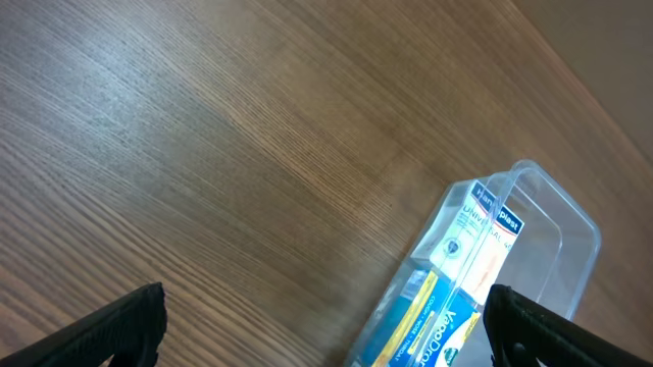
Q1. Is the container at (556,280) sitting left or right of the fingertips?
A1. Right.

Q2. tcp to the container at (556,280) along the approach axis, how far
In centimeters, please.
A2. ~19.1 cm.

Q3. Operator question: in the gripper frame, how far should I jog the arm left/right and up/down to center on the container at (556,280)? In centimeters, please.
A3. Right by 23.7 cm, down by 16.7 cm.

